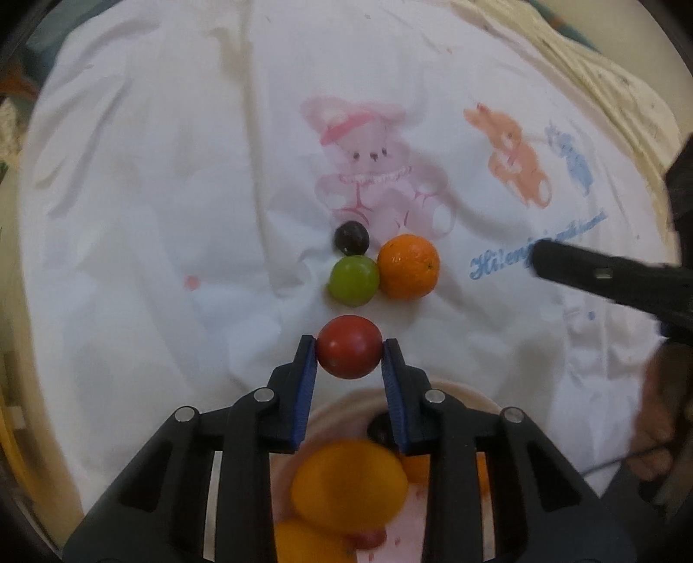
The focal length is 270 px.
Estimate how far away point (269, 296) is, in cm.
16.0
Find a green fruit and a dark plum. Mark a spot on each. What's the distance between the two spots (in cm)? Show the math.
Green fruit: at (354, 280), depth ≈ 15.5 cm
Dark plum: at (352, 237), depth ≈ 17.8 cm
Offset across the image ≈ 2.9 cm
Depth offset = 17.8 - 15.5 = 2.3 cm
Distance = √(offset across the image² + depth offset²) = √(2.9² + 2.3²) = 3.7 cm
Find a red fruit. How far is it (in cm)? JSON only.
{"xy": [350, 347], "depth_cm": 11.1}
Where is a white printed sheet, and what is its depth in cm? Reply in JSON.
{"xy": [173, 195], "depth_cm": 15.0}
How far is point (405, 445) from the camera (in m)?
0.063
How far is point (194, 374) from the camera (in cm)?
13.0
